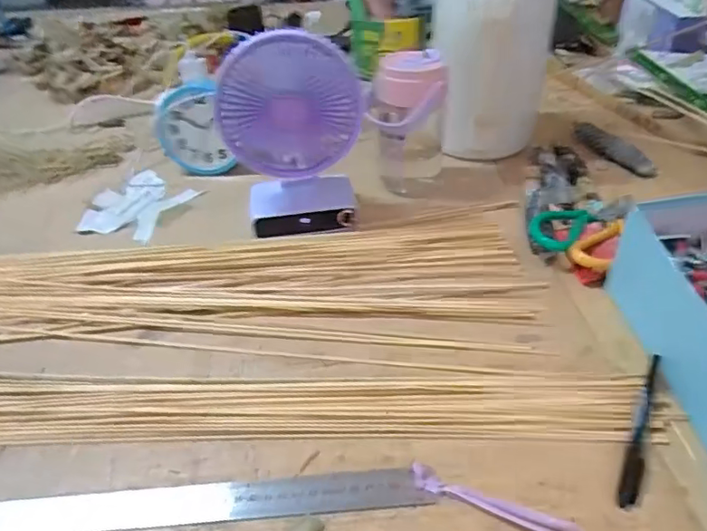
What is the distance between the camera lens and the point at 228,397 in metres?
0.460

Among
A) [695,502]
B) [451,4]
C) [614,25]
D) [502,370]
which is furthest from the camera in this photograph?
[614,25]

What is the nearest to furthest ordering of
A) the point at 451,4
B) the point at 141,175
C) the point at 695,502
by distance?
the point at 695,502
the point at 451,4
the point at 141,175

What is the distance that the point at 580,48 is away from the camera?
1.030 meters

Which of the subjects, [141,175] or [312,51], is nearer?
[312,51]

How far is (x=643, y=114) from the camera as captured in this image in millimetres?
811

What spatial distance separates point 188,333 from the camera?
1.698ft

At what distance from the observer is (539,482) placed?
39.2 centimetres

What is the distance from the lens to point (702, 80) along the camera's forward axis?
84.6 cm

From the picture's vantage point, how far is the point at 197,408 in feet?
1.475

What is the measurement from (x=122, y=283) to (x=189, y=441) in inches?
8.84

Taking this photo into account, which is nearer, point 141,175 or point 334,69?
point 334,69

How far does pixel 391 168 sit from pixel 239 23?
2.444 ft

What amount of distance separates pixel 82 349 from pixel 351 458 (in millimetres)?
270

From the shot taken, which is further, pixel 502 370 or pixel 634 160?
pixel 634 160

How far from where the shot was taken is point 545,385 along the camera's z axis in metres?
0.460

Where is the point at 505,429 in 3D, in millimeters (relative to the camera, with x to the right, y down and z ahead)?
(120, 129, 431)

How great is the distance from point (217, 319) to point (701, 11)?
3.195ft

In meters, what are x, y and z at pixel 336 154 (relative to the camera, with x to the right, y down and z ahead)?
(-0.019, -0.124, 0.610)

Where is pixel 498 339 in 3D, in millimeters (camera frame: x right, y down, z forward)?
(135, 69, 507)

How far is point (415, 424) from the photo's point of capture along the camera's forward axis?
44.2 cm

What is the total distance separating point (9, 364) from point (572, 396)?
481 mm

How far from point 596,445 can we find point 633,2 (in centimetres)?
98.9
